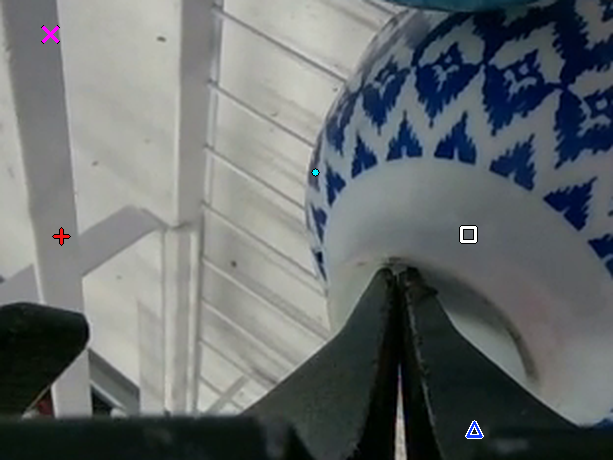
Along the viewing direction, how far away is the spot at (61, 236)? About 22.8 centimetres
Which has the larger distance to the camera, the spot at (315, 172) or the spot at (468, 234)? The spot at (315, 172)
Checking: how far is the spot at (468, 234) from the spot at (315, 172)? About 4.5 centimetres
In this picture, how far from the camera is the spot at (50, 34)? About 18.1 centimetres
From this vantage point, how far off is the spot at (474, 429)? About 7.5 centimetres
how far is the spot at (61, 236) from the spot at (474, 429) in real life About 17.5 centimetres
